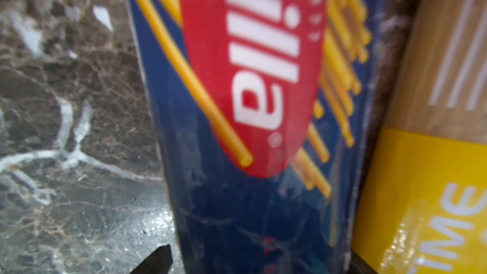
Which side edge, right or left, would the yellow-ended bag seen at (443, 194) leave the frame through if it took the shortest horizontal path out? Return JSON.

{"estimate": "right"}

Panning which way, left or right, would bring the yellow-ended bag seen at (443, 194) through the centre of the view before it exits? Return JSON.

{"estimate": "right"}

